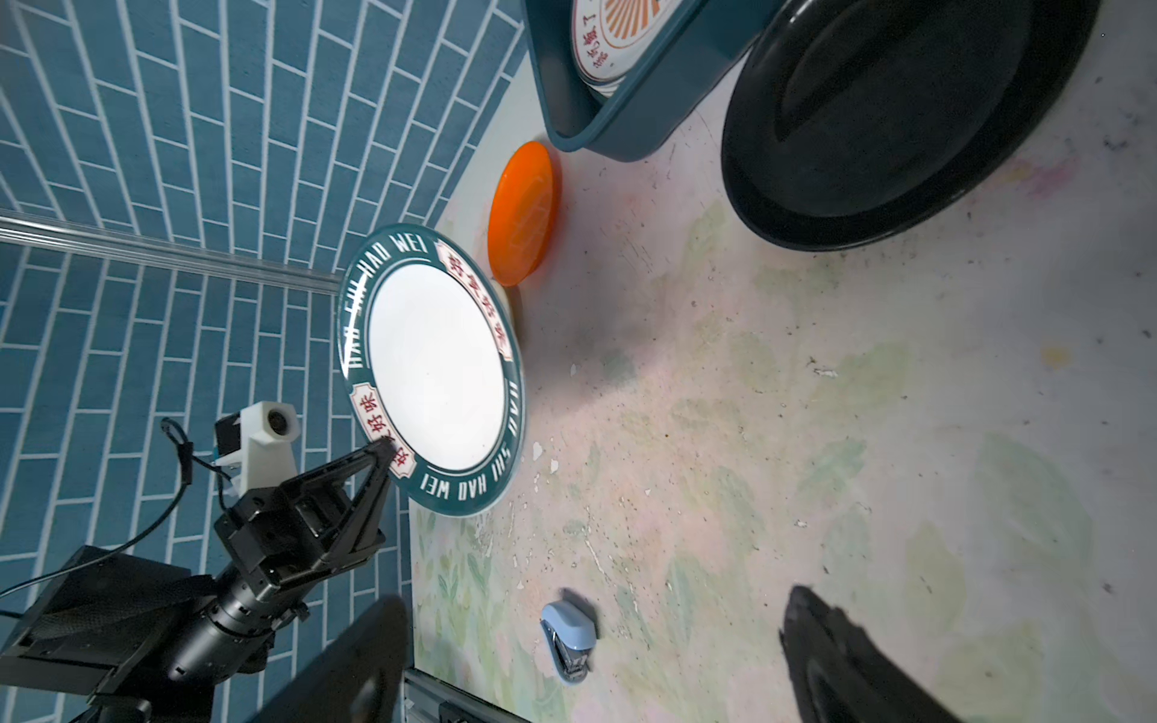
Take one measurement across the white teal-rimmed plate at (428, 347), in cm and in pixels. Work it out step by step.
Actual size ≈ 17.5 cm
Opposite edges: (388, 226), (478, 512)
Size in the image = √((478 − 388)² + (512 − 226)²) = 300 px
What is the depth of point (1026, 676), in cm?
15.7
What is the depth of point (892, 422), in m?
0.196
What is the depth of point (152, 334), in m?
0.689
